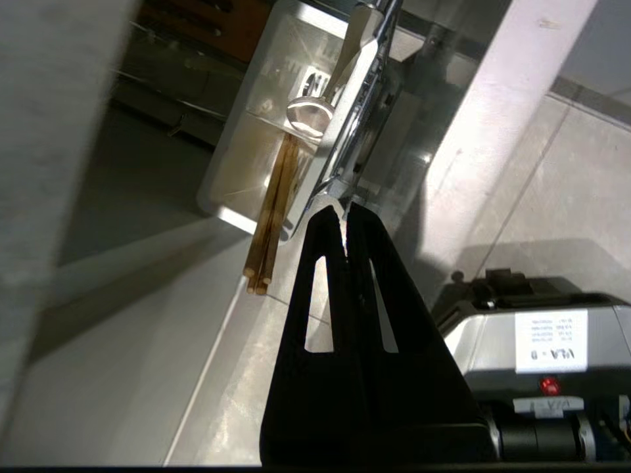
- Find the depth of the spot at [559, 403]. (in cm) Number only.
= 69.8
- What's the length of the vector from the spot at [267, 335] to the spot at [511, 363] in cm? Number only.
= 52.9
- camera to the spot at [619, 361] distance pls
(in cm) Number only.
= 65.0
